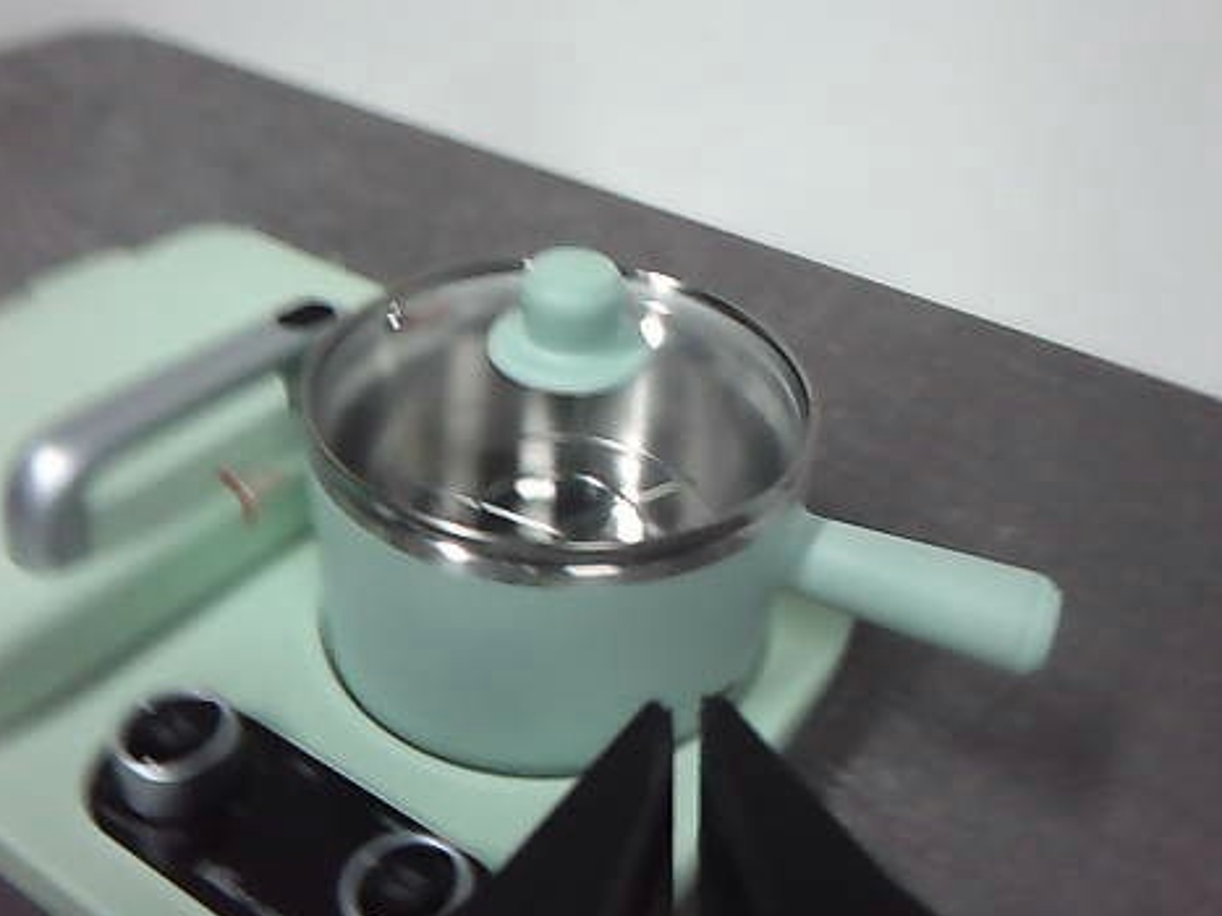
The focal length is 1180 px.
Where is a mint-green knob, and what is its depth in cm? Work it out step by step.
Position in the image: (569, 341)
Endpoints: (490, 349), (629, 302)
Size in pixels = √((629 - 490)² + (349 - 302)²) = 147 px
True size ≈ 4.4 cm
Distance from the camera = focal length × true size / size in pixels = 1180 × 4.4 / 147 = 35.3 cm
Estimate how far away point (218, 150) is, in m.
0.809
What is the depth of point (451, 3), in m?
0.818
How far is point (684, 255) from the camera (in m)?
0.763
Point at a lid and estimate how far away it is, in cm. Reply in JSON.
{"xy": [558, 414], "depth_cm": 40.8}
